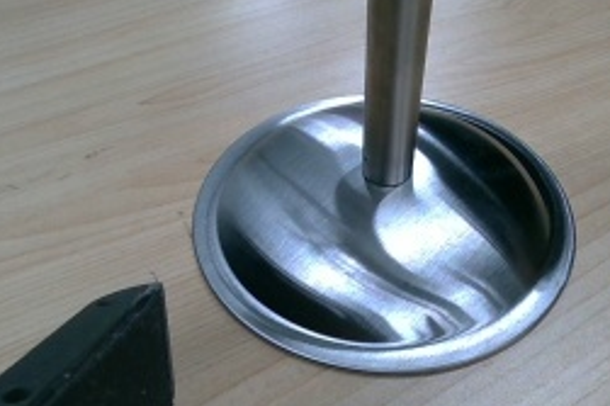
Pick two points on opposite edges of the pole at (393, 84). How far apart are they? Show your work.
True size ≈ 1.7 cm
Edge pixels: (365, 83), (420, 85)
Size in pixels = √((420 - 365)² + (85 - 83)²) = 55 px
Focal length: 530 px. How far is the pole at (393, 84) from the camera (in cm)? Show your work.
Distance = focal length · true size / size in pixels = 530 · 1.7 / 55 = 16.4 cm
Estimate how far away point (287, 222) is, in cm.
20.0
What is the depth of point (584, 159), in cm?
23.1
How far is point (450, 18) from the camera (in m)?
0.307
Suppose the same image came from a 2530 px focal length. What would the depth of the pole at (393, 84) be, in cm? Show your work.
Distance = focal length · true size / size in pixels = 2530 · 1.7 / 55 = 78.2 cm
